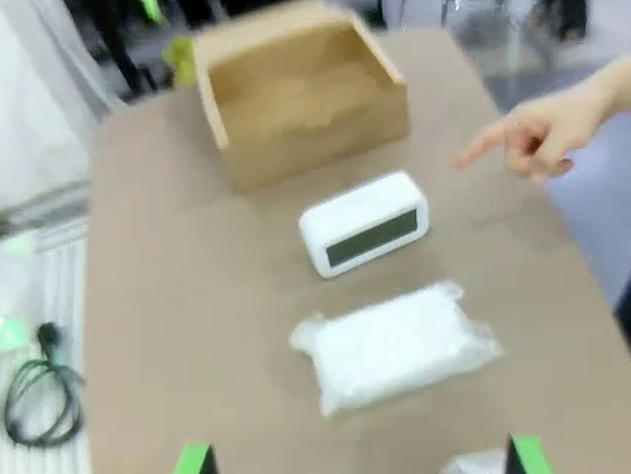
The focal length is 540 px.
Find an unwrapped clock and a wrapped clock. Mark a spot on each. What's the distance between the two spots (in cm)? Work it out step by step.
Unwrapped clock: pixel (364, 224), depth ≈ 54.6 cm
Wrapped clock: pixel (393, 345), depth ≈ 50.0 cm
Difference across the image ≈ 12.2 cm
Depth difference = 54.6 - 50.0 = 4.6 cm
Straight-line distance = √(difference across the image² + depth difference²) = √(12.2² + 4.6²) = 13.0 cm
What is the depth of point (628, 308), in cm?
76.5
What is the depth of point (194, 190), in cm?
68.9
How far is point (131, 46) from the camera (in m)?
2.36
